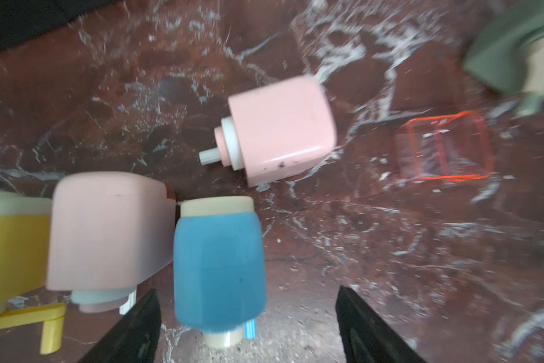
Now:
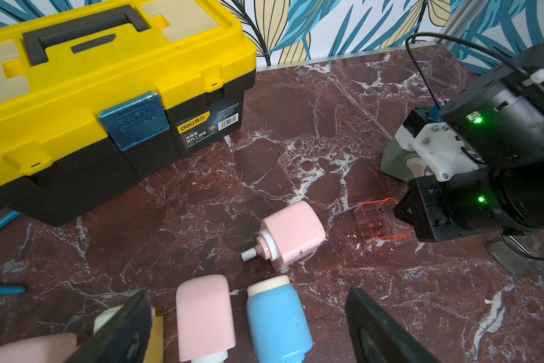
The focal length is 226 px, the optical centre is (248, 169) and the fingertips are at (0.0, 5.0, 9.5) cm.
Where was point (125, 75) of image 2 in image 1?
out of view
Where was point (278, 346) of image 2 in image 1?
[206, 303]
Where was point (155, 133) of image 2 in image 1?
out of view
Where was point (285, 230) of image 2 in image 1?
[262, 123]
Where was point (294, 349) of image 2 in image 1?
[231, 313]
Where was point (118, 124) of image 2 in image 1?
out of view
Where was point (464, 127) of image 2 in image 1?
out of view
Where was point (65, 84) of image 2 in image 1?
out of view
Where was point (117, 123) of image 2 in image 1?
out of view
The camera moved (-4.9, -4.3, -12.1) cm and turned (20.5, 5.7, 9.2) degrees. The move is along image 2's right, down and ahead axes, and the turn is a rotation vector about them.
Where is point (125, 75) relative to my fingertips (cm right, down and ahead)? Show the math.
In image 1: out of view, so can't triangulate
Estimated depth ~ 23.2 cm
Right of the camera ~ -12.7 cm
Down from the camera ~ -9.0 cm
From the fingertips = (right, down, depth) - fingertips = (-12.7, -9.0, 23.2) - (0.0, 5.0, 9.5) = (-12.7, -14.0, 13.7) cm
Between the fingers? no
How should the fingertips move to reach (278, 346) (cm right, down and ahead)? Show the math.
In image 1: (206, 303)
Lens distortion: small
Without the rotation = (206, 303) rotated by (-20.5, -5.7, -9.2) degrees = (201, 466)
Shift in y = 466 - 346 = 120 px
Pixels from centre = 466 - 169 = 297 px
Depth = (focal length * move down - pixels from centre * move ahead) / shift = (226 * (-4.3) - 297 * (-12.1)) / 120 = (-971.8 - (-3593.7)) / 120 = 2621.9 / 120 = 21.8 cm
Right of the camera ~ 2.8 cm
Down from the camera ~ 16.1 cm
From the fingertips = (right, down, depth) - fingertips = (2.8, 16.1, 21.8) - (0.0, 5.0, 9.5) = (2.8, 11.1, 12.3) cm
Between the fingers? no
